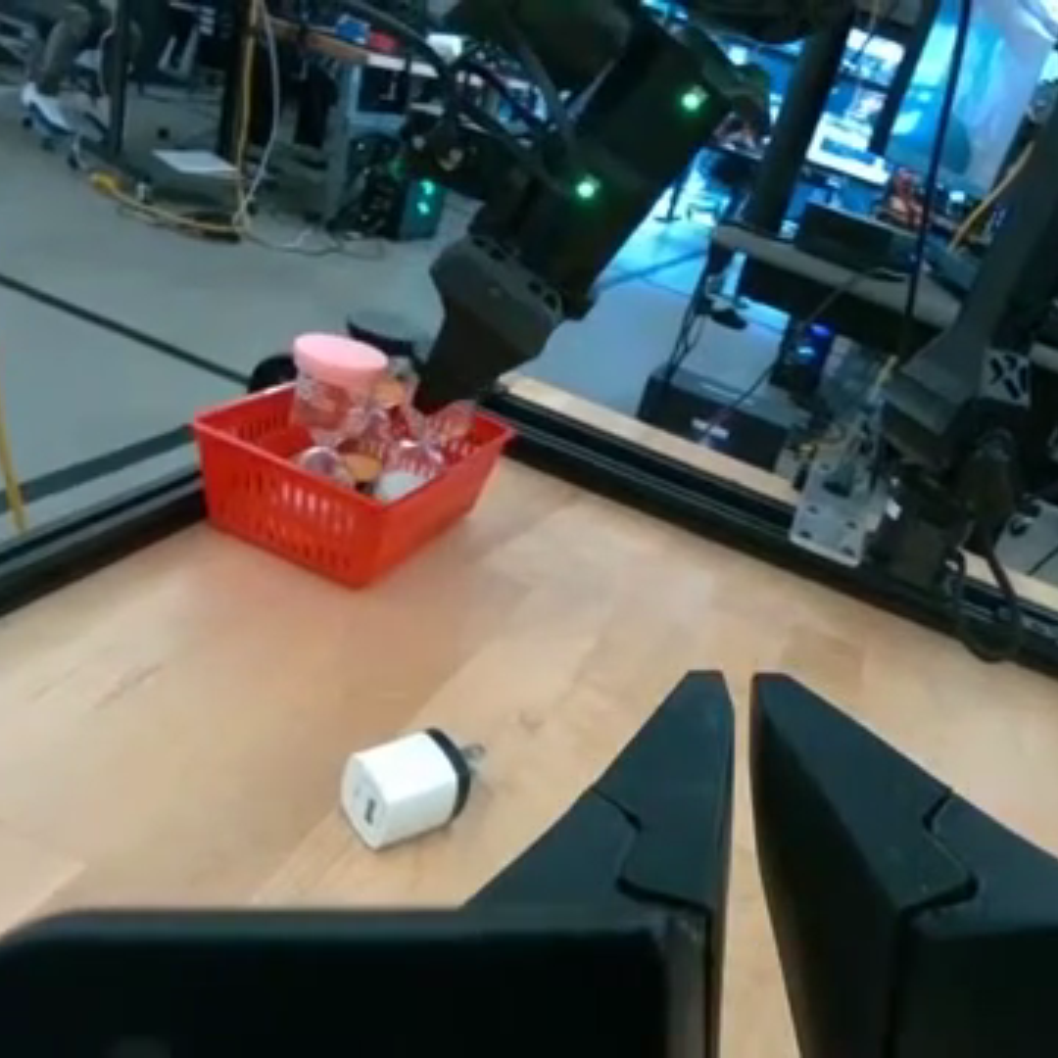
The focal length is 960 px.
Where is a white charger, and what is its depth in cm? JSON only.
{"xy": [409, 777], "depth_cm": 32.5}
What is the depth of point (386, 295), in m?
3.78
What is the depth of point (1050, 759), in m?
0.53
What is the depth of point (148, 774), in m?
0.33
